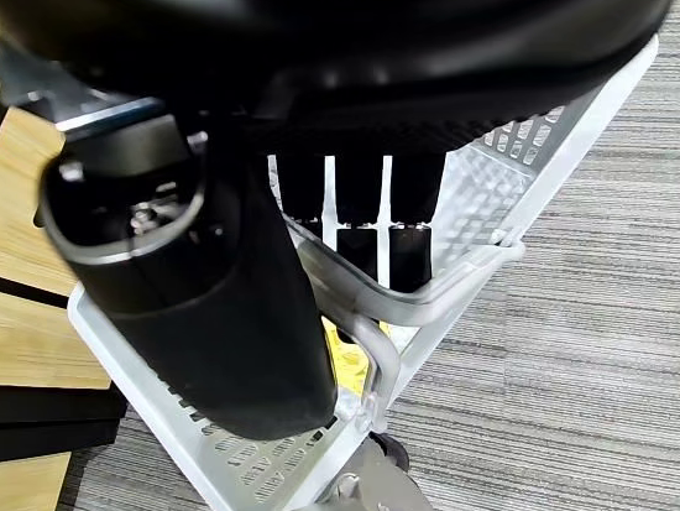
Does the gap between the lens and the surface at 111,403 exceed 80 cm?
nope

Does the gap between the lens and the surface at 35,349 exceed 100 cm?
nope

Does the gap between the lens and the surface at 671,483 exceed 20 cm?
yep

